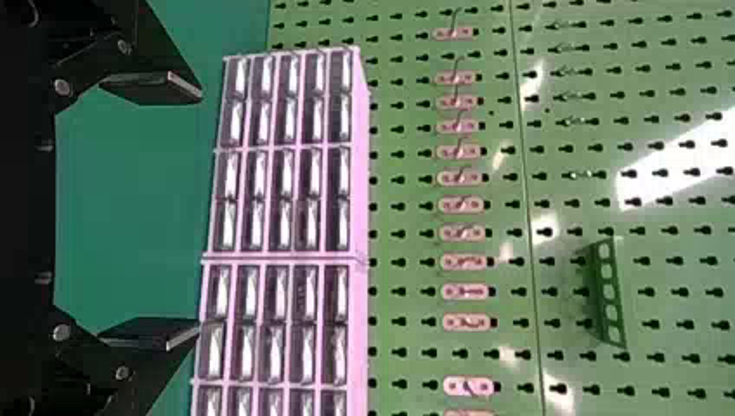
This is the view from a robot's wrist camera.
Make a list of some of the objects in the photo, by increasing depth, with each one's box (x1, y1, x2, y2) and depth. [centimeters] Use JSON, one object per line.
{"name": "green pegboard", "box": [270, 0, 735, 416], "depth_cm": 57.9}
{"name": "metal pegboard hook", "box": [458, 284, 487, 298], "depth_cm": 63.2}

